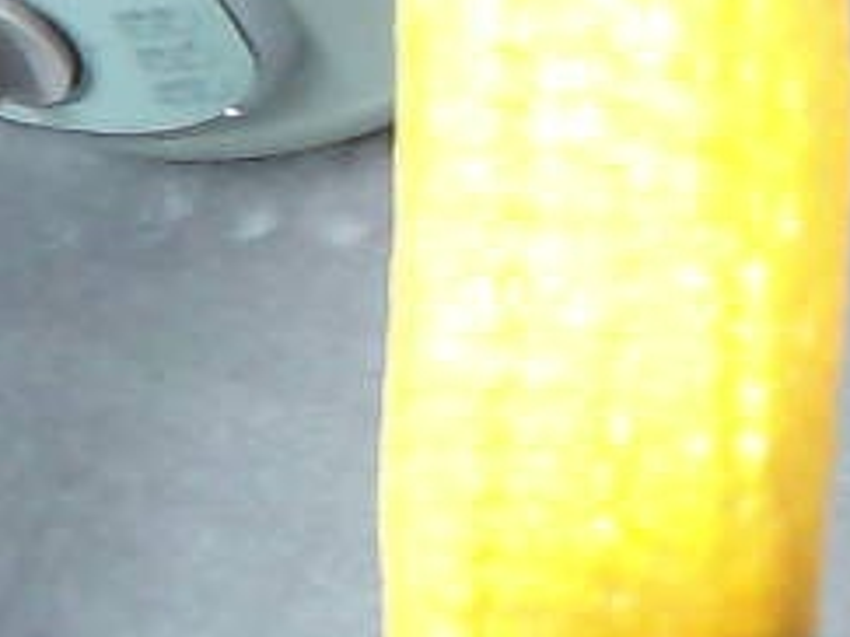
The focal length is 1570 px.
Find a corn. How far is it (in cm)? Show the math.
Pixel: (627, 64)
Opposite edges: (385, 367), (832, 384)
Size in the image = sqrt((832 - 385)**2 + (384 - 367)**2) = 447 px
True size ~ 3.3 cm
Depth = focal length * true size / size in the image = 1570 * 3.3 / 447 = 11.6 cm
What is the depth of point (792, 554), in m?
0.117
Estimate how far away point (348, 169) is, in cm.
42.3
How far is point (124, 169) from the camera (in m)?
0.430
